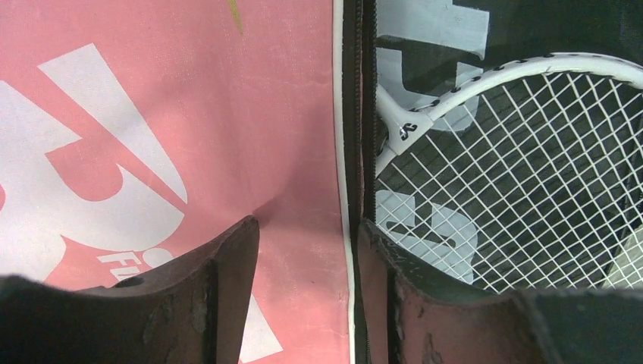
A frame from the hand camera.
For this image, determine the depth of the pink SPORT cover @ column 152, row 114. Depth: 13.0 cm.
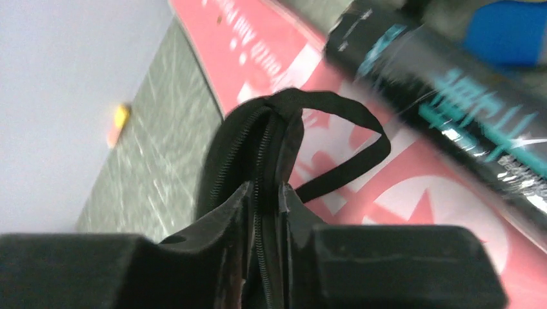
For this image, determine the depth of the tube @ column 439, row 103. Depth: 16.5 cm.
